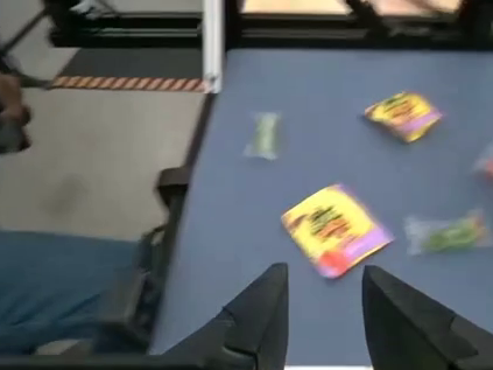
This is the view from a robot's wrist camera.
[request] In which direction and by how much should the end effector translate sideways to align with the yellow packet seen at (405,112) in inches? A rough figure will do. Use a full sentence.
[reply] To line the gripper up with the yellow packet seen at (405,112), it needs to move 5 in to the right.
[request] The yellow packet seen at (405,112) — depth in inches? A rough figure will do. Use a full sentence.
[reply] From where the picture was taken, the yellow packet seen at (405,112) is about 17 in away.
